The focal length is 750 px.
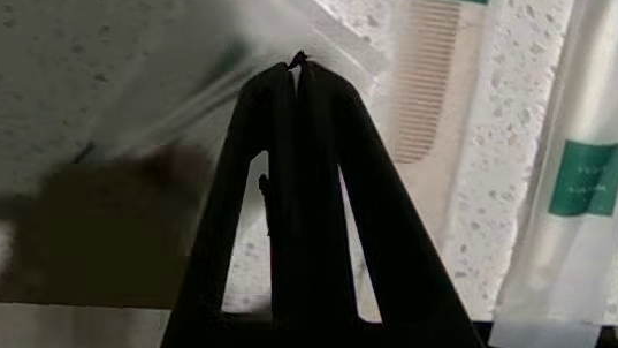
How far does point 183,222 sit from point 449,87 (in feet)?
0.35

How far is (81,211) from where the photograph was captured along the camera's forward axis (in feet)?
0.88

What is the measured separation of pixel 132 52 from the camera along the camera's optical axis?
25.4 centimetres

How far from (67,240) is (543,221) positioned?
0.17 m

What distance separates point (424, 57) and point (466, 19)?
0.02 meters

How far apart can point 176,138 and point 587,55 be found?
14.8 centimetres

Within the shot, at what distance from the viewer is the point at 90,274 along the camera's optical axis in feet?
0.90

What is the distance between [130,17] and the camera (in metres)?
0.25

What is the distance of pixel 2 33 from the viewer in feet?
0.81

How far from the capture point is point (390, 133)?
0.28 m

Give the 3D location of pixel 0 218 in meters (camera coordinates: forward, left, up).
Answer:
(0.263, 0.112, -0.016)

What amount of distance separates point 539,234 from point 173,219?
0.14 metres

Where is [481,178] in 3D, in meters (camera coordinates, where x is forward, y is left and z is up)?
(0.289, -0.063, -0.001)

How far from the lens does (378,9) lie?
26.5 centimetres

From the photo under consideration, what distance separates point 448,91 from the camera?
0.27m

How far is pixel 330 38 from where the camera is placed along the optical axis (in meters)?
0.26

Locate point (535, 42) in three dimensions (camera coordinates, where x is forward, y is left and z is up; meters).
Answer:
(0.279, -0.081, 0.048)

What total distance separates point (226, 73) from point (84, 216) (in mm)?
73
